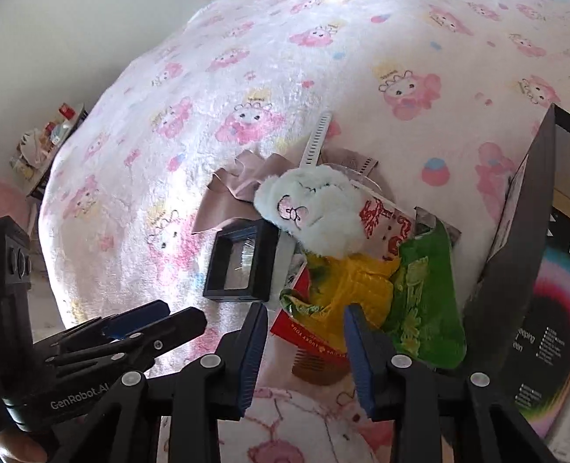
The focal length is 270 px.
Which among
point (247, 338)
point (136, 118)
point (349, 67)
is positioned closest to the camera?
point (247, 338)

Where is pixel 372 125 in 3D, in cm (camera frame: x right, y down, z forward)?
(9.4, -11.6, 26.9)

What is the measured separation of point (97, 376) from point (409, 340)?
6.75 inches

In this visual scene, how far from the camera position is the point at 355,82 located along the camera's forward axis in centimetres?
30.0

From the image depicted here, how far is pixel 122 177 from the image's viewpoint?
35.2cm

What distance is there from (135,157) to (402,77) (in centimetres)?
39.6

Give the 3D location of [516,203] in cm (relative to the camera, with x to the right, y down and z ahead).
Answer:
(17.0, -2.3, 14.5)

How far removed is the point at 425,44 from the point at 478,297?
34.1 centimetres

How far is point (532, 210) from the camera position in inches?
4.40

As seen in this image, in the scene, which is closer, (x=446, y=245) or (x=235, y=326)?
(x=446, y=245)

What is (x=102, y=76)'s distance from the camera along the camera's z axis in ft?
4.46

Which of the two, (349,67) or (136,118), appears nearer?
(349,67)

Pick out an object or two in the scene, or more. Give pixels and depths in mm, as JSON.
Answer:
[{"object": "box", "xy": [523, 256], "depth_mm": 106}]

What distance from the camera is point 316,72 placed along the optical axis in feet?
1.07

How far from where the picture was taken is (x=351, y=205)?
0.593 ft

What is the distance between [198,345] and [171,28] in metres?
2.22

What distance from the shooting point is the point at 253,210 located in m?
0.27

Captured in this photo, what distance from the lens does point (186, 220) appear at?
0.29 m
